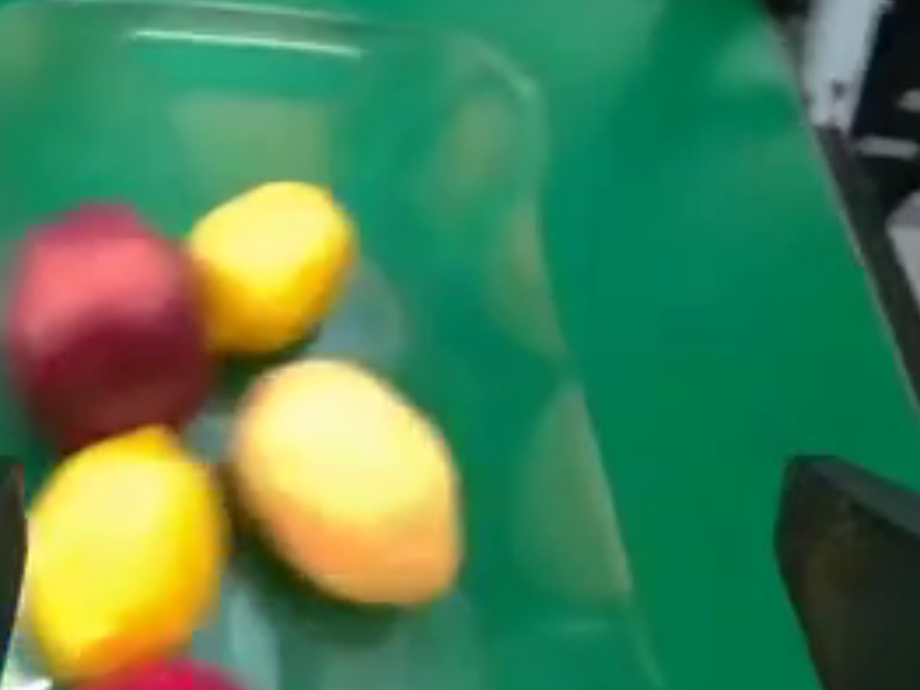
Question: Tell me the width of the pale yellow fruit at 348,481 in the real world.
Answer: 6.4 cm

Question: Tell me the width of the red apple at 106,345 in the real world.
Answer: 5.6 cm

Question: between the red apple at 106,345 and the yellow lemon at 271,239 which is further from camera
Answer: the yellow lemon

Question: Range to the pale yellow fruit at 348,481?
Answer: 32.0 cm

